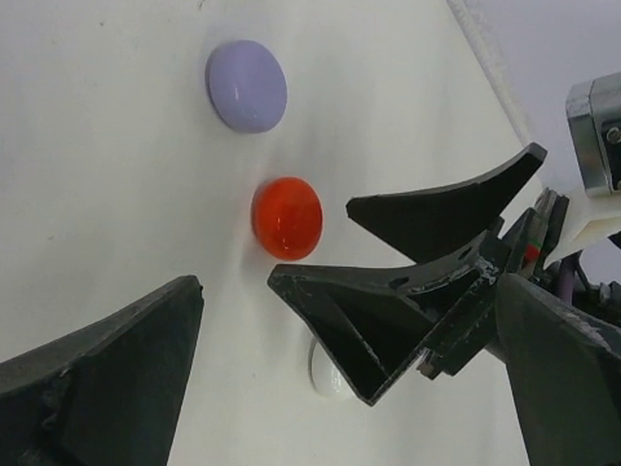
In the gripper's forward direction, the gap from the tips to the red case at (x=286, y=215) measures 10.6 cm.
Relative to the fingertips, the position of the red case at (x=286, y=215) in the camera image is higher.
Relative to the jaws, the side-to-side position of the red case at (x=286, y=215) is 3.6 cm to the left.
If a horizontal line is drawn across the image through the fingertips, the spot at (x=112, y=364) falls below it.
